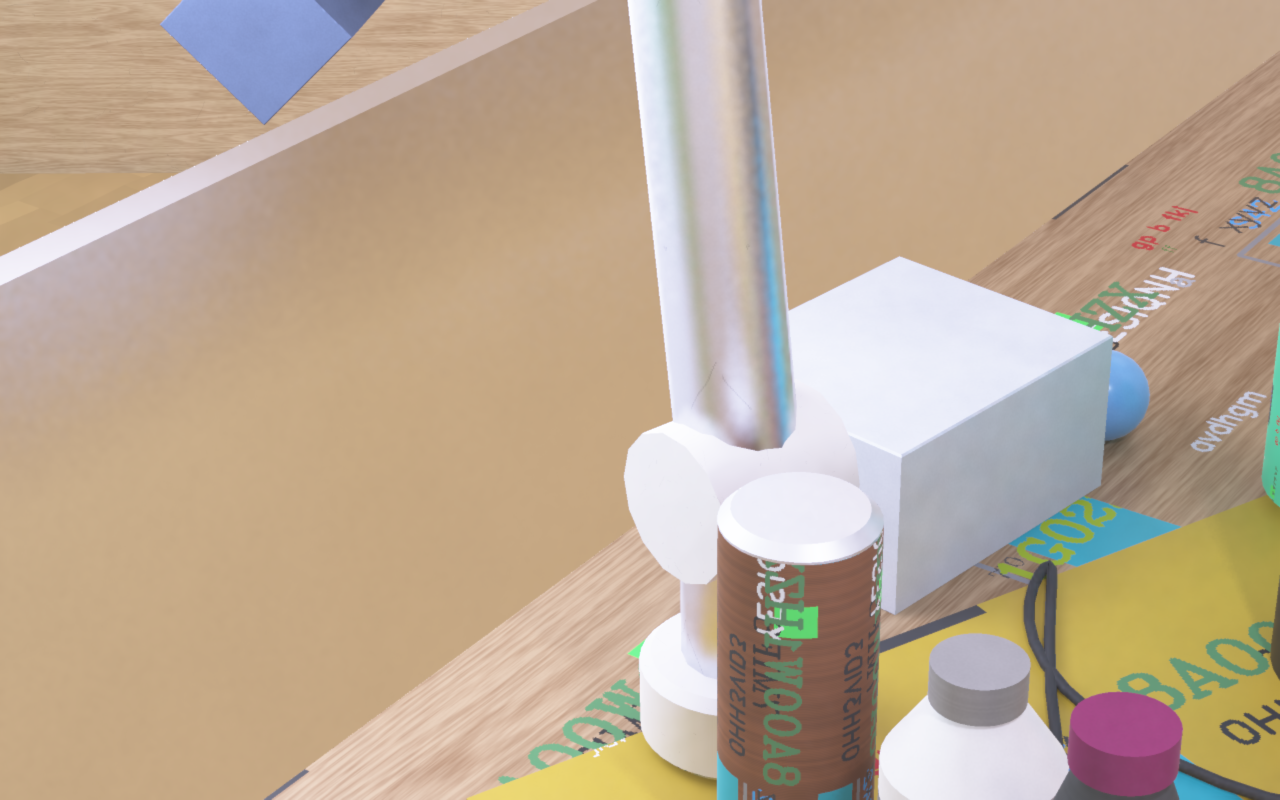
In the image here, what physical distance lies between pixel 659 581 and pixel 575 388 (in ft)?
1.13

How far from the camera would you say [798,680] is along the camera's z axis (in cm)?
81.3

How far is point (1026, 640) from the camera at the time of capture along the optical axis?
984 mm

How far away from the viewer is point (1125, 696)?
702mm

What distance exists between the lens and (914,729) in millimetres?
770

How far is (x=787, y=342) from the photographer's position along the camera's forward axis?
0.86 metres

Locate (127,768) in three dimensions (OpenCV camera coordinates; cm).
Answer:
(-22.9, 16.5, 114.2)

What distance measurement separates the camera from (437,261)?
122.9 cm

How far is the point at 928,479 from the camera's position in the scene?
98.6cm

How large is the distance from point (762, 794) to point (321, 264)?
416 mm

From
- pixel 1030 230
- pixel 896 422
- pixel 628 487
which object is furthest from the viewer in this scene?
pixel 1030 230

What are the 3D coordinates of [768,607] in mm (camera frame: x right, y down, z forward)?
(40, 65, 802)

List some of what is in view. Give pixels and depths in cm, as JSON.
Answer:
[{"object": "box", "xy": [955, 413], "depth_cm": 99.6}]

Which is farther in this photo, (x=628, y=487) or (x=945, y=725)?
(x=628, y=487)

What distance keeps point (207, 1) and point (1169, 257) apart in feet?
1.71

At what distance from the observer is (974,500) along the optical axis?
101.6 cm

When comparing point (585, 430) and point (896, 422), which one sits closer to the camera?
point (896, 422)

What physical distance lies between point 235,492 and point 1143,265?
18.30 inches
